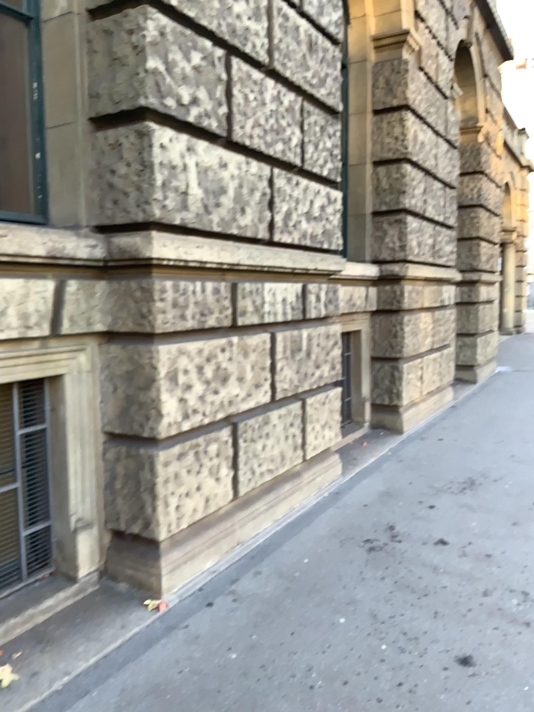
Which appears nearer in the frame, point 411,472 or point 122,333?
point 122,333

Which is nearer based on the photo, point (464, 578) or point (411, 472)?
point (464, 578)

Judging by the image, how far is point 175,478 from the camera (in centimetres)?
300

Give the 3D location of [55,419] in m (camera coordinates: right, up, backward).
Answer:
(-1.01, -0.34, -2.85)

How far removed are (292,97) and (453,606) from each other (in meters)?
3.14

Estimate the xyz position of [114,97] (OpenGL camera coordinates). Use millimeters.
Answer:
(-714, 1180, -2803)

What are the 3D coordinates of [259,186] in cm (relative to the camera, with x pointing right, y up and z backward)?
(-4, 97, -356)

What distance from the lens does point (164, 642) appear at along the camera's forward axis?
2555 millimetres

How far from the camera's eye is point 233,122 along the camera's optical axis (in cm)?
331

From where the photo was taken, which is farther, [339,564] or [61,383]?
[339,564]

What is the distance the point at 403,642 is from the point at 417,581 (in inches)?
22.3

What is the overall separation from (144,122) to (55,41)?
655 mm

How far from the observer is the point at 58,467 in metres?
2.88

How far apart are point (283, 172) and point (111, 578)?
2584mm

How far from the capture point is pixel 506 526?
382 centimetres

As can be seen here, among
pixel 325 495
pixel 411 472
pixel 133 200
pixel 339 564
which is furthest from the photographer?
pixel 411 472

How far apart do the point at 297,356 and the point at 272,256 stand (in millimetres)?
768

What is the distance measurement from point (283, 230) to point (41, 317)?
1.76 metres

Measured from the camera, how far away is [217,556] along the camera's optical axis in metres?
3.29

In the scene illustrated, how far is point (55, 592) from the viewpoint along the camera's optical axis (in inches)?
108

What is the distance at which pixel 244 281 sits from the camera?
3.50m

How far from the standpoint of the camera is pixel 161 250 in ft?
9.37

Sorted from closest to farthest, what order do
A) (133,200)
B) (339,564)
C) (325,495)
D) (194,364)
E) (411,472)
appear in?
(133,200)
(194,364)
(339,564)
(325,495)
(411,472)
